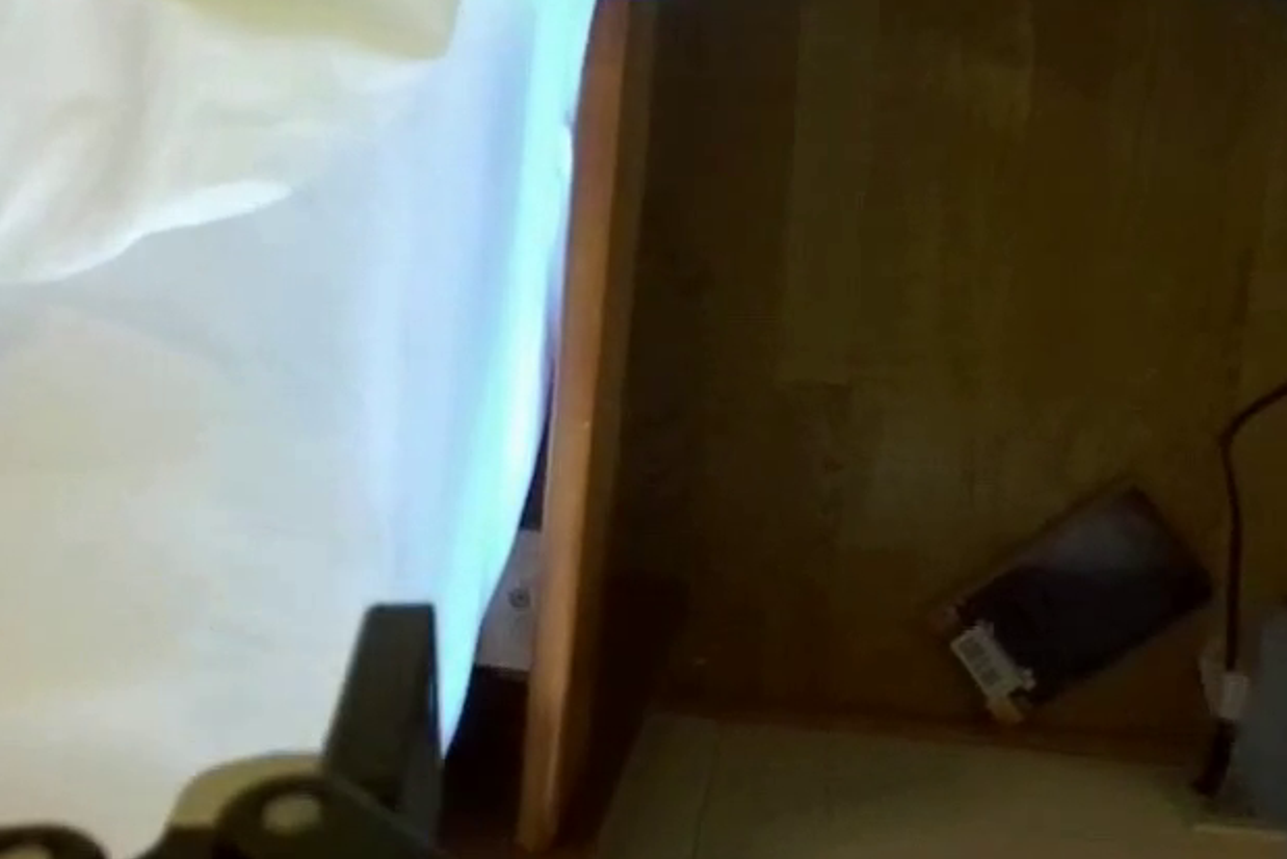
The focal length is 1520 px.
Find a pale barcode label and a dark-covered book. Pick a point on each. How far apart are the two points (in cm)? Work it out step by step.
Pale barcode label: pixel (986, 662), depth ~ 121.3 cm
Dark-covered book: pixel (1092, 583), depth ~ 118.8 cm
Gap across the image ~ 10.0 cm
Depth gap = 121.3 - 118.8 = 2.5 cm
Total distance = sqrt(gap across the image**2 + depth gap**2) = sqrt(10.0**2 + 2.5**2) = 10.3 cm
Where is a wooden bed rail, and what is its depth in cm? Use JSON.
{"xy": [583, 437], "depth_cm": 66.4}
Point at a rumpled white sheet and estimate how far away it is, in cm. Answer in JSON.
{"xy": [123, 107], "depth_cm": 40.3}
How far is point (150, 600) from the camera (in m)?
0.442
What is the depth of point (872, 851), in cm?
100.9
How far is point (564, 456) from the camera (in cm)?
66.8
